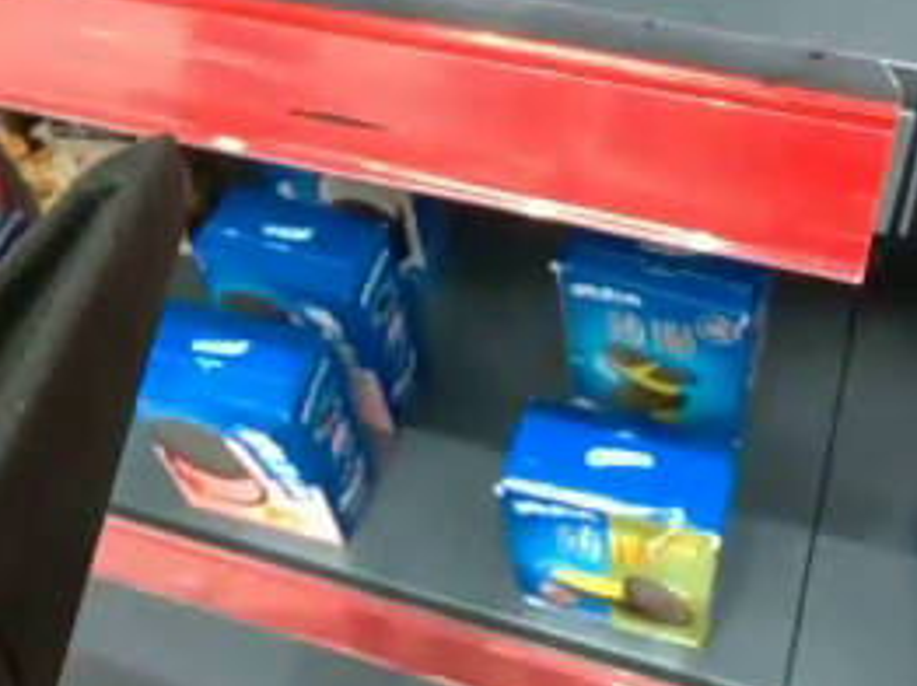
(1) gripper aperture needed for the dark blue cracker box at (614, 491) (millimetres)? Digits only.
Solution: 96
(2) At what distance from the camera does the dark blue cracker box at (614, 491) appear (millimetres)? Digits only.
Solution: 487
